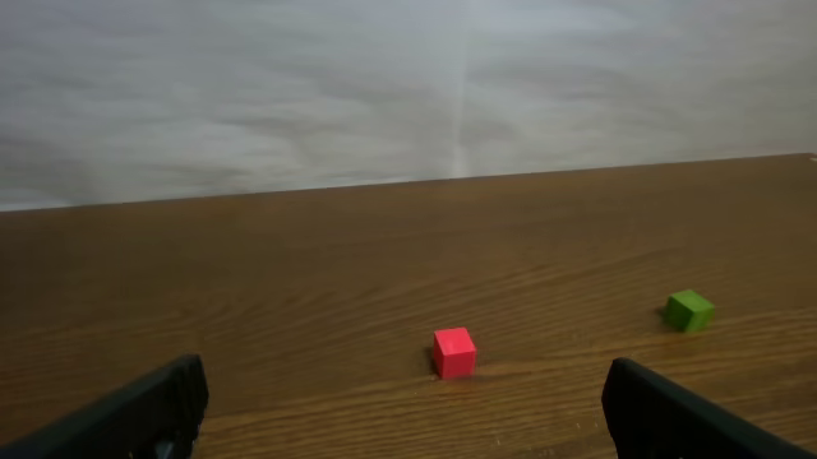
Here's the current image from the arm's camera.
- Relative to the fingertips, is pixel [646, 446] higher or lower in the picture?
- Pixel [646, 446] is lower in the picture.
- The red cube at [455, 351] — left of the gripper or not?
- no
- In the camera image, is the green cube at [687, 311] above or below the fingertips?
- The green cube at [687, 311] appears above the fingertips in the camera image.
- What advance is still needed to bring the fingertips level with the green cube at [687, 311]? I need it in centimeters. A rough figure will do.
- Close to 24 centimeters.
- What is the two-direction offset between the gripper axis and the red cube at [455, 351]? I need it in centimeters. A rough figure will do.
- The gripper should go 3 centimeters right and 15 centimeters down.
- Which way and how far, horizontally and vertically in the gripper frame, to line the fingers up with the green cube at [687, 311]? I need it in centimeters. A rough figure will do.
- Shift 24 centimeters right and 15 centimeters down.
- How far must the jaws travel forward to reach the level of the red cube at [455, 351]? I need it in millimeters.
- About 170 millimeters.
